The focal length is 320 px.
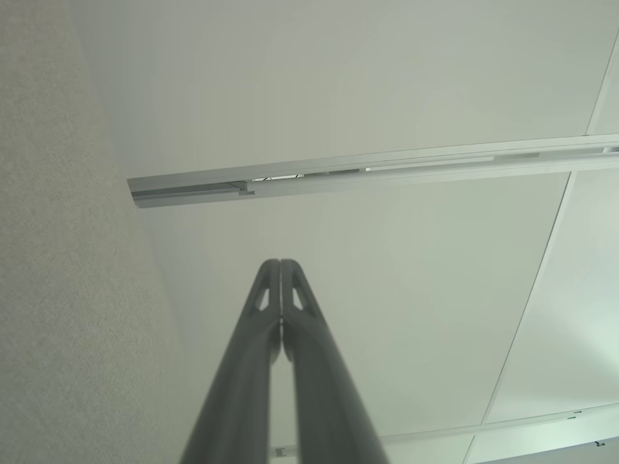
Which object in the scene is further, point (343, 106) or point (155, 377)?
point (343, 106)

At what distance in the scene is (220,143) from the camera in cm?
53.8

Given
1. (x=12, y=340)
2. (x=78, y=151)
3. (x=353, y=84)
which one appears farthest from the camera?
(x=353, y=84)

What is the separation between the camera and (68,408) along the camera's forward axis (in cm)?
20.5

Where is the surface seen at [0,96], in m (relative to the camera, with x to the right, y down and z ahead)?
(-0.192, -0.084, 0.174)

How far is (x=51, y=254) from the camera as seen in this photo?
0.675ft

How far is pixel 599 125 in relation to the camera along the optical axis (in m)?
0.545

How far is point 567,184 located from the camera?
0.603 meters

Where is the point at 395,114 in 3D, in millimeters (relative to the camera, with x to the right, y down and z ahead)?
(133, -185, 509)

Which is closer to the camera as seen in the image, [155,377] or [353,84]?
[155,377]

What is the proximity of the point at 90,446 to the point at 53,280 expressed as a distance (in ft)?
0.434

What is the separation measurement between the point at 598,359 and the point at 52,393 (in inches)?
46.45

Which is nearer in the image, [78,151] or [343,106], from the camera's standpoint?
[78,151]

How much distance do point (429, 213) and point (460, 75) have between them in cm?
23.4

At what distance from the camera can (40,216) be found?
19.8 centimetres

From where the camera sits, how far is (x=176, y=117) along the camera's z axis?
1.675 feet

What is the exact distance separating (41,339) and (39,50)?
0.702 feet

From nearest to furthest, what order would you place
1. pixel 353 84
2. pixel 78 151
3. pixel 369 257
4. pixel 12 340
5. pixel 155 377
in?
pixel 12 340, pixel 78 151, pixel 155 377, pixel 353 84, pixel 369 257

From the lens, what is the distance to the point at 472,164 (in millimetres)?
573

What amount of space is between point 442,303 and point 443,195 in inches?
10.06

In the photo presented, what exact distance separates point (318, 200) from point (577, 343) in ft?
2.511

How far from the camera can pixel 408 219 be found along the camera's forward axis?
0.607 metres

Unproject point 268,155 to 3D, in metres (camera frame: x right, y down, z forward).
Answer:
(-0.075, -0.136, 0.563)
